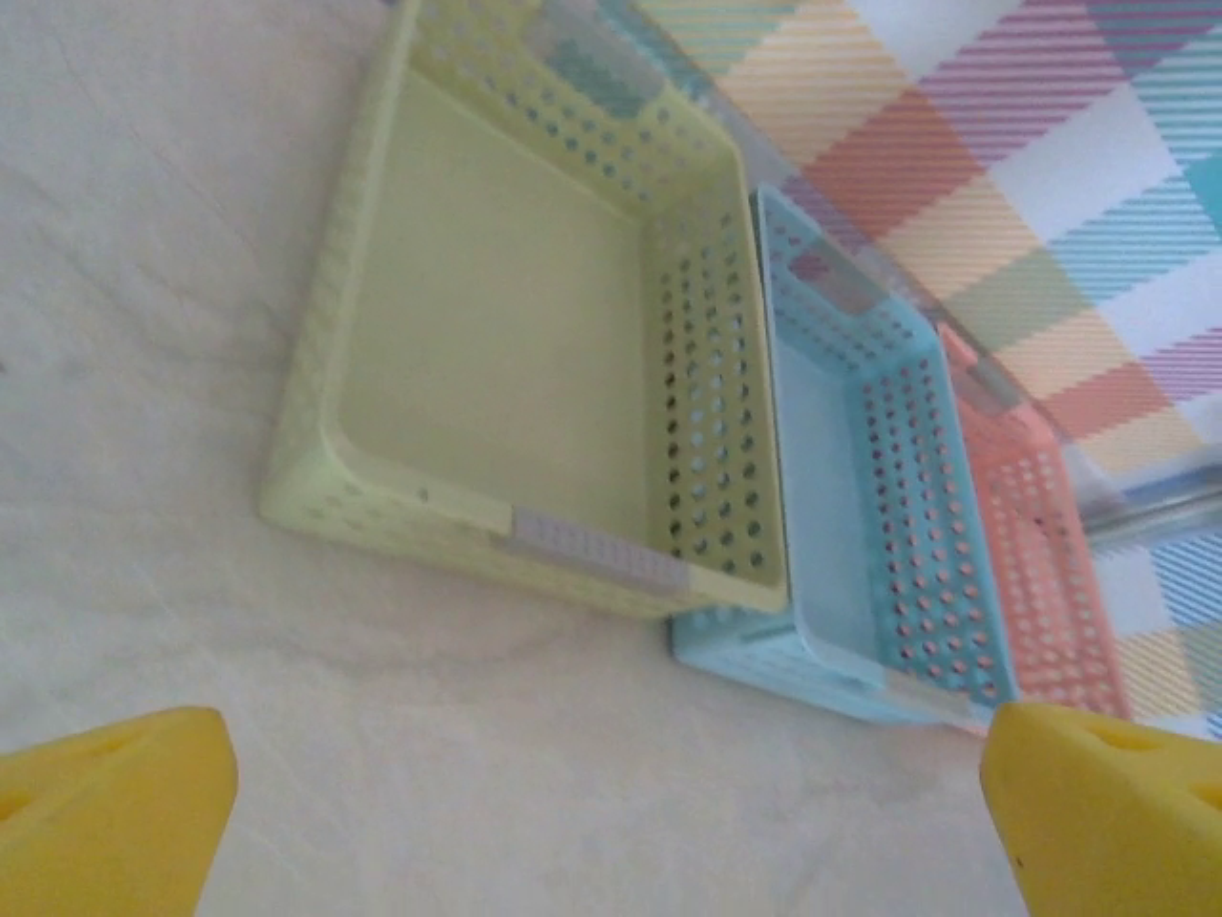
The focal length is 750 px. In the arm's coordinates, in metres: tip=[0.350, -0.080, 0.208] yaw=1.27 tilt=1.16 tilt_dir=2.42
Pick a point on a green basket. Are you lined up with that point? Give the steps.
Green basket: at (518, 325)
Spot straight below the gripper: (160, 838)
Gap right in the image ≈ 0.101 m
Gap up in the image ≈ 0.239 m
Image right, in the arm's axes = (cos(yaw), sin(yaw)) = (cos(1.27), sin(1.27)) = (0.296, 0.955)
Image up, in the arm's axes = (-sin(yaw), cos(yaw)) = (-0.955, 0.296)
Move = gap right × image right + gap up × image up = 0.101 × (0.296, 0.955) + 0.239 × (-0.955, 0.296) = (-0.198, 0.167) m
New position = tip + move = (0.350, -0.080) + (-0.198, 0.167) = (0.152, 0.087) m
Length of the move = √((-0.198)² + 0.167²) = 0.259 m
Lined up (within 0.02 m)? 0.259 ≥ 0.02, so no
